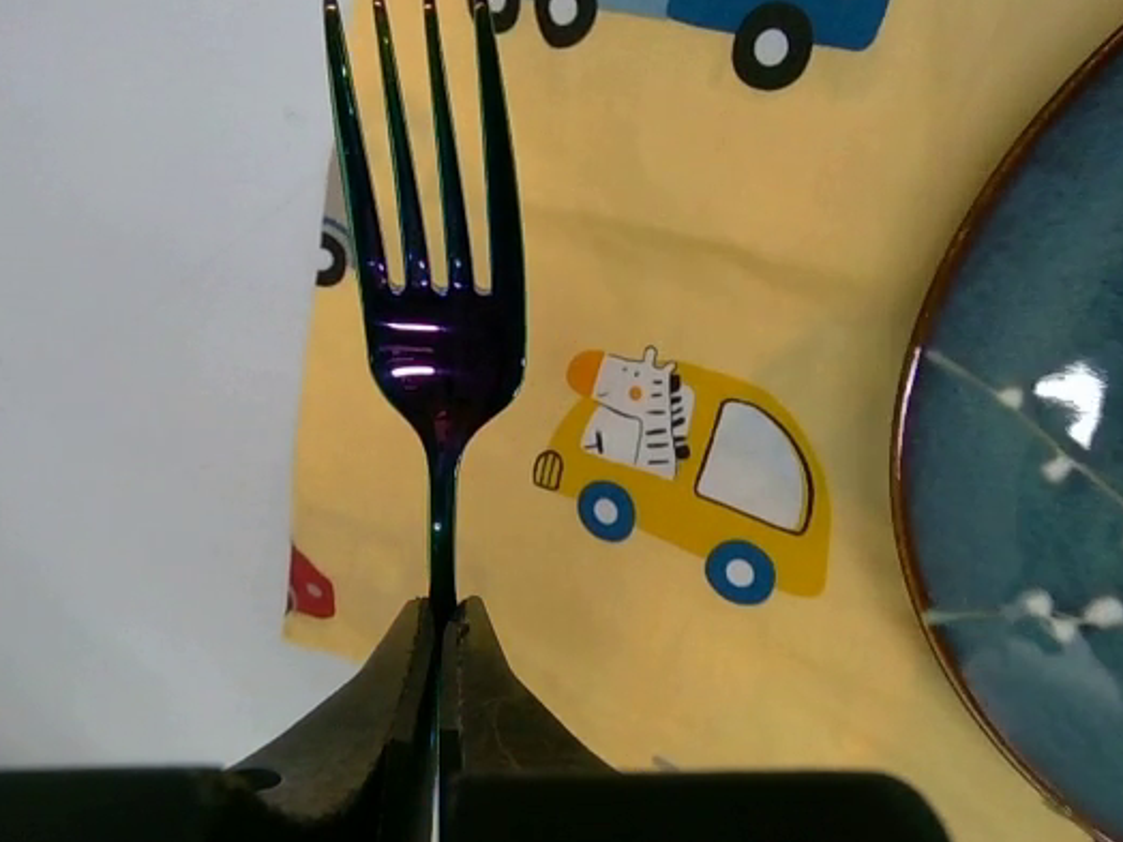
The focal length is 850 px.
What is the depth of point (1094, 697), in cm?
18.7
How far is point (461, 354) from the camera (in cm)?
12.5
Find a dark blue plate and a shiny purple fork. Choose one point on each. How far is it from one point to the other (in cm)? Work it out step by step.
Dark blue plate: at (1027, 412), depth ≈ 18.0 cm
Shiny purple fork: at (446, 346), depth ≈ 12.5 cm
Gap across the image ≈ 12.2 cm
Depth gap = 18.0 - 12.5 = 5.5 cm
Total distance = √(gap across the image² + depth gap²) = √(12.2² + 5.5²) = 13.4 cm
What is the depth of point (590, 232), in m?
0.228
